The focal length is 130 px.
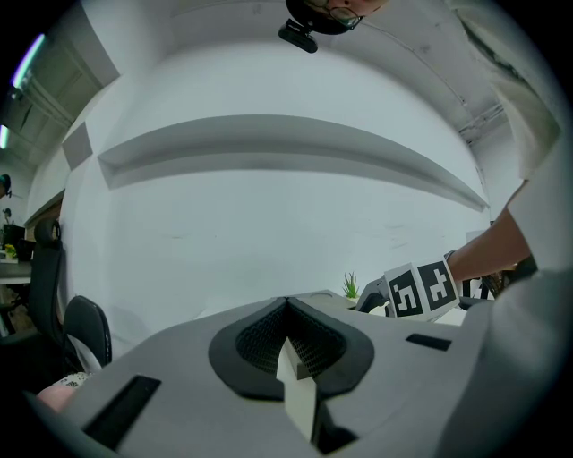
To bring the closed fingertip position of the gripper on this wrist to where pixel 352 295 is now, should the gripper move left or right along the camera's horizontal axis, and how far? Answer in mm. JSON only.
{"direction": "right", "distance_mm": 227}

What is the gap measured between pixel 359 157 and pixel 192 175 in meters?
0.854

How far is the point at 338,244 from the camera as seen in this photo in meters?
0.559

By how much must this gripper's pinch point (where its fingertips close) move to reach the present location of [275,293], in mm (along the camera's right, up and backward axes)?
(-48, -199, -388)

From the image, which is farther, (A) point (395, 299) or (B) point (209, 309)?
(B) point (209, 309)

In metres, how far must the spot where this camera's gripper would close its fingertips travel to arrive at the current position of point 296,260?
0.424

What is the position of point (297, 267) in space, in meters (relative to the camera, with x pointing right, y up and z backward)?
(0.048, -0.153, -0.523)

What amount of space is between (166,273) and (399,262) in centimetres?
113.6

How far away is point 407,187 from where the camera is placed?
0.683m

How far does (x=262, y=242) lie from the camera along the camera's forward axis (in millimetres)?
518

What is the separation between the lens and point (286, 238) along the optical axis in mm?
533

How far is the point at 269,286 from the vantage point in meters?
0.499

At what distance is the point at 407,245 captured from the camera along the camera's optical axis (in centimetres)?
62.3

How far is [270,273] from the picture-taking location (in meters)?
0.506

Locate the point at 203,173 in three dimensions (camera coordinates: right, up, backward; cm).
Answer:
(-36.6, 25.3, -52.3)

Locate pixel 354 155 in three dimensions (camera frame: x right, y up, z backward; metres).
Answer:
(0.384, 0.413, -0.644)

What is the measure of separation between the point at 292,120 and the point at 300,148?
0.158 metres

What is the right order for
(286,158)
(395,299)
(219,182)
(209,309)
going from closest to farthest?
(395,299) → (209,309) → (219,182) → (286,158)

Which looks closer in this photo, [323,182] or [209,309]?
[209,309]

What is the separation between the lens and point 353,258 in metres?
0.561

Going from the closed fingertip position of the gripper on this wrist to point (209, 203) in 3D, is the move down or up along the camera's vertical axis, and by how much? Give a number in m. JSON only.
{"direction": "up", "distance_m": 0.162}

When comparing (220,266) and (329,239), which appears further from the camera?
(329,239)

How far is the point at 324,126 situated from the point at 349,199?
35.0cm

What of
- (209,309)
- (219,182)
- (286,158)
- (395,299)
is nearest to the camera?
(395,299)

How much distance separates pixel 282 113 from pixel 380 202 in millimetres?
631

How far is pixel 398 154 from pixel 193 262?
1.192 meters

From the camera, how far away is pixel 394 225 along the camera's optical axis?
62.1 centimetres
